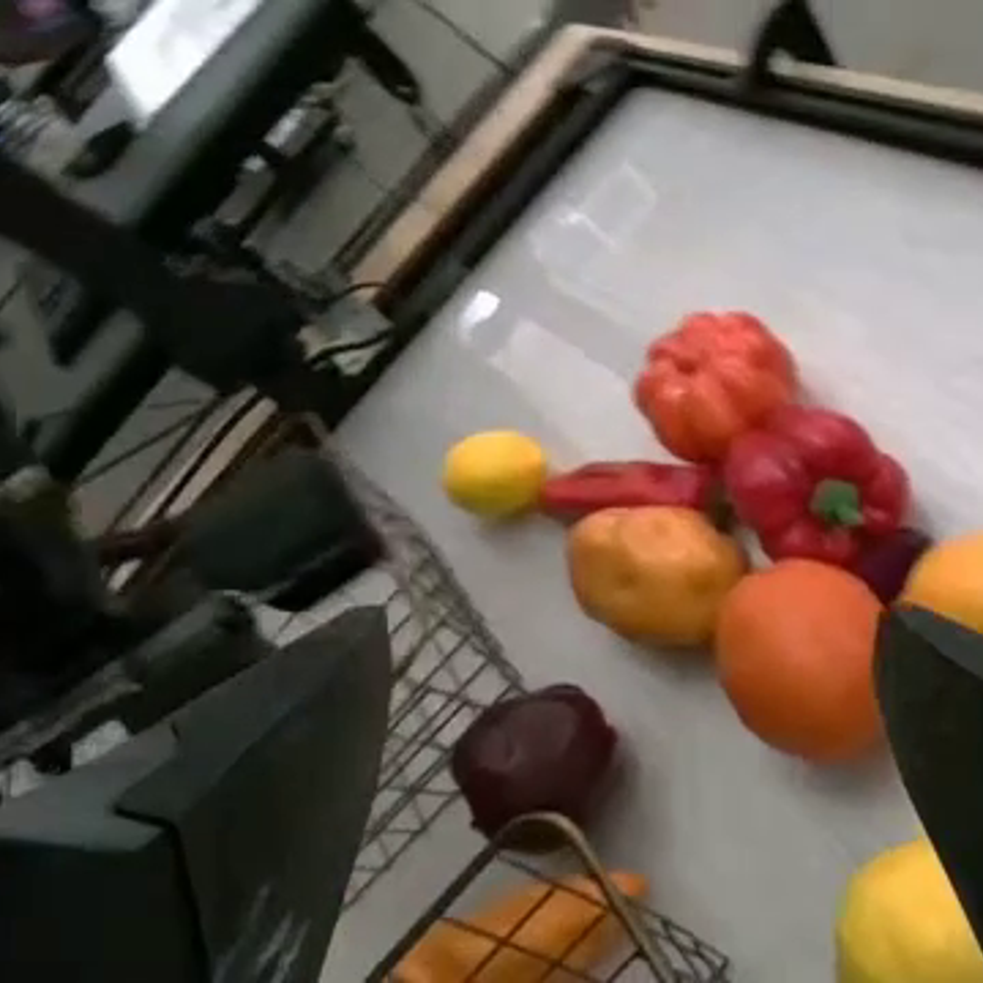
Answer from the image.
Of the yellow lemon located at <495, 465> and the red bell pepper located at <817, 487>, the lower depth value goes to the red bell pepper.
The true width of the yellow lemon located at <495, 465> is 6.3 cm.
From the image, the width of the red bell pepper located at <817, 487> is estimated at 6.0 cm.
